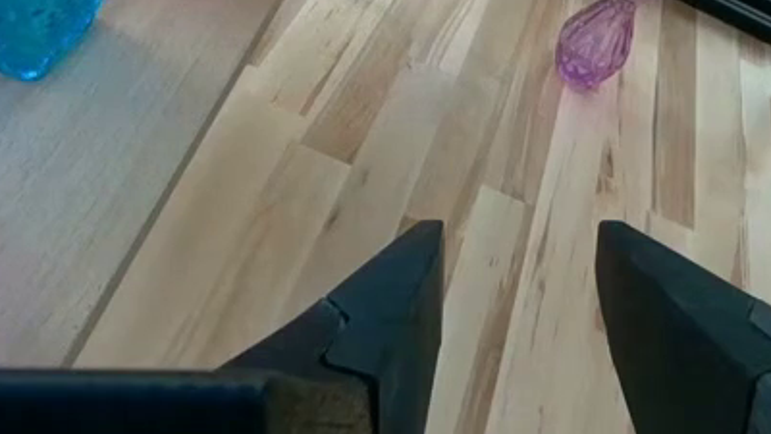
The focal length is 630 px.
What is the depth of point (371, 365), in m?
0.06
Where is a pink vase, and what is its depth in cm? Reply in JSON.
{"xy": [594, 37], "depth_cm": 51.7}
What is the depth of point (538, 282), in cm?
42.1
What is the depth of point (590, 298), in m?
0.43
